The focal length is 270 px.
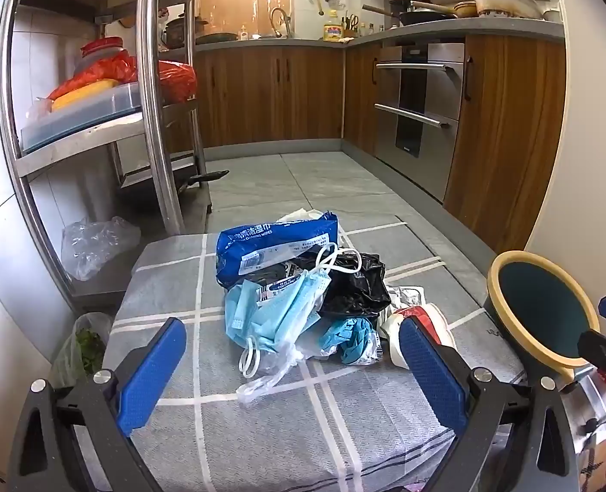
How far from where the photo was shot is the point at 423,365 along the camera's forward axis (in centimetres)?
8.5

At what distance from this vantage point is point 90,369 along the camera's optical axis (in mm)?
351

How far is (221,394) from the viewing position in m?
0.224

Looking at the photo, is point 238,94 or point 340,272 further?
point 238,94

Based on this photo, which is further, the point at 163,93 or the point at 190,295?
the point at 163,93

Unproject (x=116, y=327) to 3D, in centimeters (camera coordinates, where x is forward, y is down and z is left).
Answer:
(27.7, 10.8, 24.6)

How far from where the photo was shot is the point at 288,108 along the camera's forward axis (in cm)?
152.9

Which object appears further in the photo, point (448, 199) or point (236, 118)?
point (236, 118)

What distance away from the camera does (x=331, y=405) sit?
219mm

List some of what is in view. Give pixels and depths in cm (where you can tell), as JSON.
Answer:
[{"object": "crumpled black plastic bag", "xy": [354, 283], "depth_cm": 25.4}, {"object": "grey checked cloth", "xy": [253, 432], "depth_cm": 19.3}, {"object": "teal glove", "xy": [350, 337], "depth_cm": 23.9}, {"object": "red-and-white wrapper", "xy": [422, 315]}]

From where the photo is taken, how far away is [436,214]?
36.42 inches

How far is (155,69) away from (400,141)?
3.413 feet

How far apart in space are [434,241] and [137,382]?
958mm

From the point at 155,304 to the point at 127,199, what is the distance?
64.1 centimetres

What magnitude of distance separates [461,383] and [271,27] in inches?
86.65

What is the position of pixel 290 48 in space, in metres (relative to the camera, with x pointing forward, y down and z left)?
(1.300, -1.217, 0.064)

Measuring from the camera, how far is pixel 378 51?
1.020 metres

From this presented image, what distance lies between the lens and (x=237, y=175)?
4.482 feet
